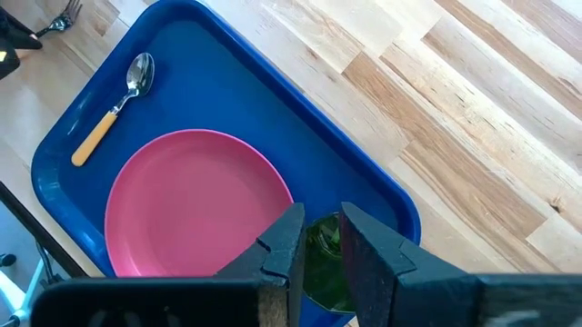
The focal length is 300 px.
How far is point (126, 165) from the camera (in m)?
0.367
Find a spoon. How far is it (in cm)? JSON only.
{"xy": [140, 72], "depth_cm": 38.9}
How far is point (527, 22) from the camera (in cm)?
32.8
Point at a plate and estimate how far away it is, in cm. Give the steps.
Position in the image: (201, 195)
Endpoints: (115, 273), (248, 145)
Size in pixels = sqrt((248 - 115)^2 + (273 - 145)^2) = 185 px
Physical size: about 23.7 cm
Depth = focal length * physical size / size in pixels = 300 * 23.7 / 185 = 38.4 cm
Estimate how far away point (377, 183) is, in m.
0.351
